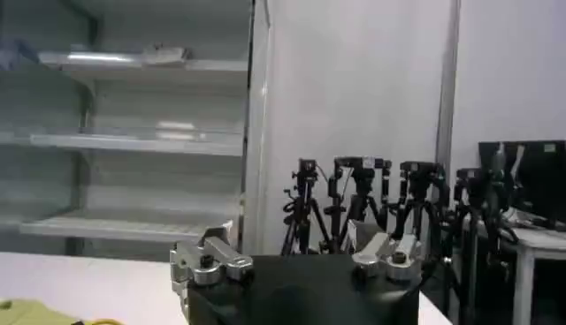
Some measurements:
Prompt: Camera distance of the spot at 322,28? Use feet. Format: JSON
Response: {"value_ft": 5.6}

Prompt: Tell me how far into the scene the spot at 247,177 sits, measured from the camera. Use feet. Format: JSON
Response: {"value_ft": 3.6}

Prompt: Report the depth value at the spot at 141,26. Use feet. Format: JSON
Response: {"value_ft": 5.1}

Prompt: Depth of the spot at 510,100 from the viewer? Use feet. Format: JSON
Response: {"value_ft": 5.7}

Prompt: The spot at 445,185 closer than the spot at 222,187? Format: JSON
Response: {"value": true}

Prompt: Estimate depth: the spot at 456,15. Use feet. Format: JSON
Response: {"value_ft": 5.7}

Prompt: how far apart the spot at 247,177 and the spot at 510,100
Use feet. Format: JSON
Response: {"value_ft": 5.5}

